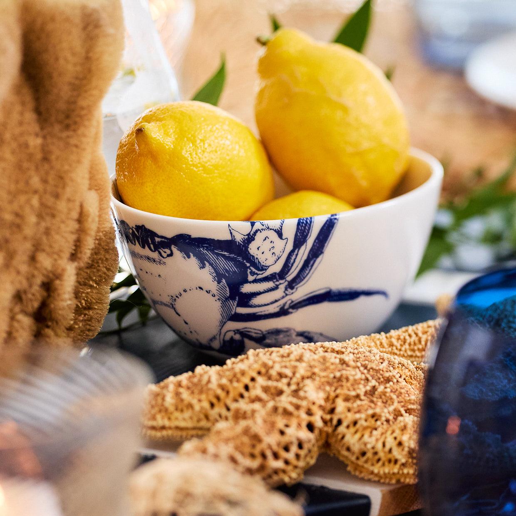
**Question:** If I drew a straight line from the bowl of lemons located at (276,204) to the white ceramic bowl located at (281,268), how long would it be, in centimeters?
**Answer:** My estimate is 3.5 cm.

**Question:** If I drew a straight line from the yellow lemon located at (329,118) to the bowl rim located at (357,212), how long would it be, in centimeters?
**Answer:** My estimate is 5.4 cm.

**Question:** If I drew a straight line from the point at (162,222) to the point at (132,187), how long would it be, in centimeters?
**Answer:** My estimate is 2.6 cm.

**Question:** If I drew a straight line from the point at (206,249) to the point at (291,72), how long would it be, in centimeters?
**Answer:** My estimate is 10.4 cm.

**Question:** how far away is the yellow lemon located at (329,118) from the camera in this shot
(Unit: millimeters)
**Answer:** Roughly 386 mm.

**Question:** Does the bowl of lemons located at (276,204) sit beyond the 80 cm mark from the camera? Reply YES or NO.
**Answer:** NO

